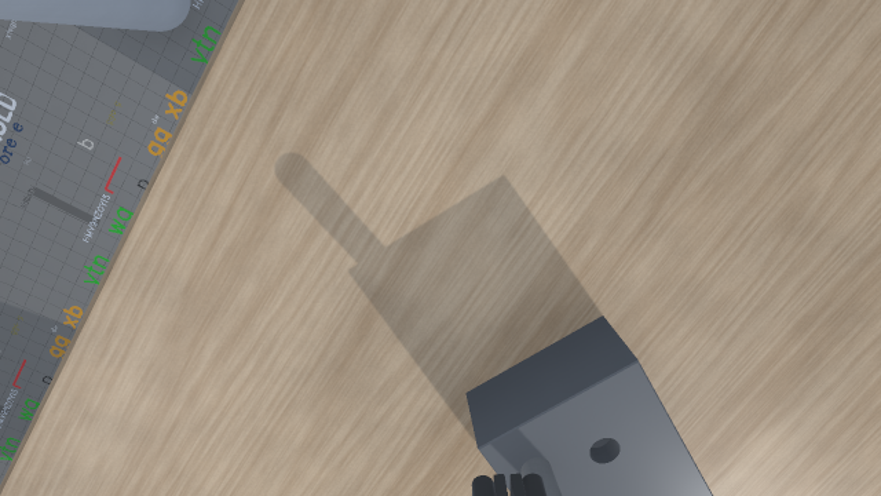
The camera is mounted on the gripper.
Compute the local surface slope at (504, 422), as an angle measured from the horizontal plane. 90 deg
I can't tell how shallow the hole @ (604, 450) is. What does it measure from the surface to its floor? 0.3 in
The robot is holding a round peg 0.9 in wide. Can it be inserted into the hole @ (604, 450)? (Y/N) N
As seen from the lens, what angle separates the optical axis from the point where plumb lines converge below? 21 deg
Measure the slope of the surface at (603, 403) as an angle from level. 0 deg
